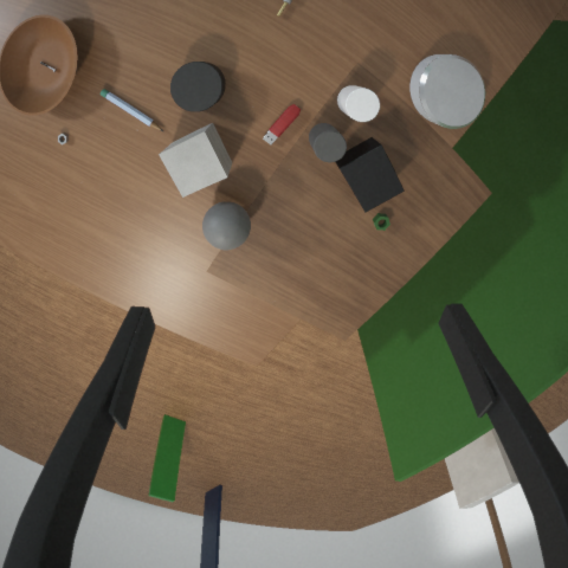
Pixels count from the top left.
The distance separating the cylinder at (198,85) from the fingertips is 28.5 centimeters.
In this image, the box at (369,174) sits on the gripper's right.
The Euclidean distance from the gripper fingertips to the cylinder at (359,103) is 26.6 centimeters.
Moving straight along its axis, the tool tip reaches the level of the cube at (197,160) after 24.1 centimeters.
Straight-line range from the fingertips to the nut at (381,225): 33.9 centimeters.
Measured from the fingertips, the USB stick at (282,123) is 28.7 centimeters away.
